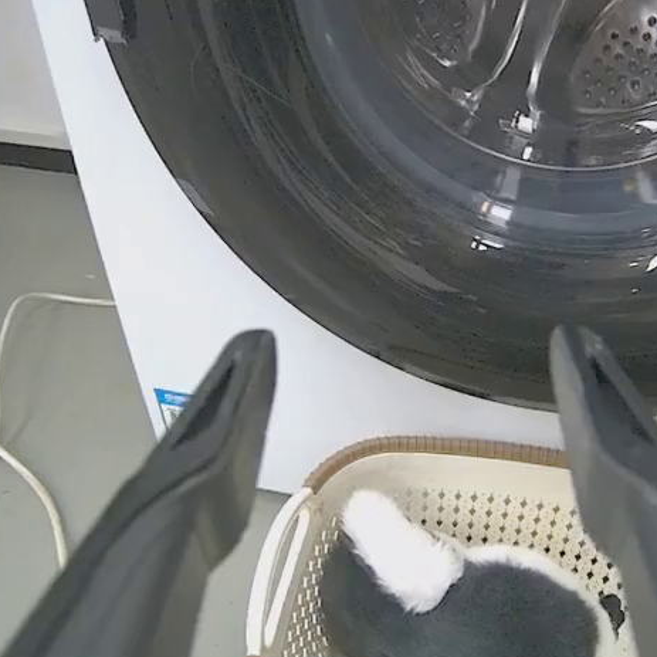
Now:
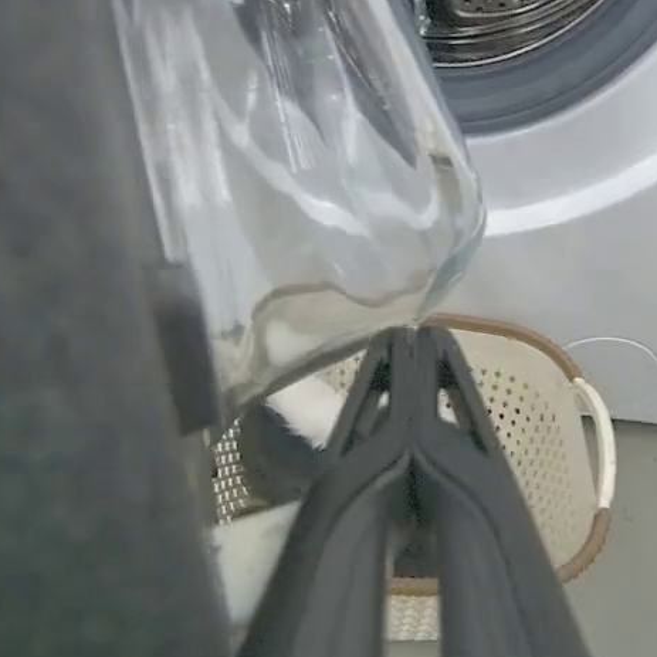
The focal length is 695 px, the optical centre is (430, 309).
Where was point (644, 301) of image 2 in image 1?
out of view
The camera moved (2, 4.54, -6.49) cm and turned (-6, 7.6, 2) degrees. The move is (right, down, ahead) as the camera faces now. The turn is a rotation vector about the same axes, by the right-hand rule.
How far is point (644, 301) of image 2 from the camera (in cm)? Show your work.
Same point in image 1: out of view, so can't triangulate
Estimated depth ≈ 57.5 cm
